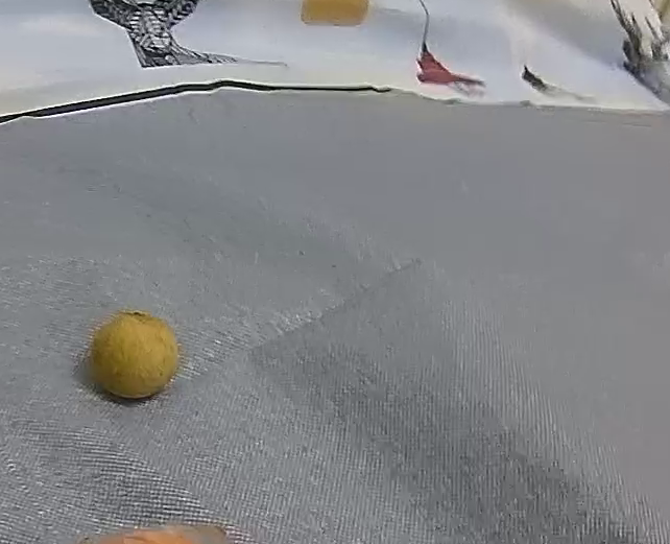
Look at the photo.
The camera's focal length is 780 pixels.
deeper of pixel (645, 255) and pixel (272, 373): Pixel (645, 255).
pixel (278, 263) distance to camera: 281 mm.
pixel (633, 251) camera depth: 379 mm.
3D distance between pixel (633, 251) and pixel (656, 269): 17 mm.
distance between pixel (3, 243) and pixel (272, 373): 112 mm.
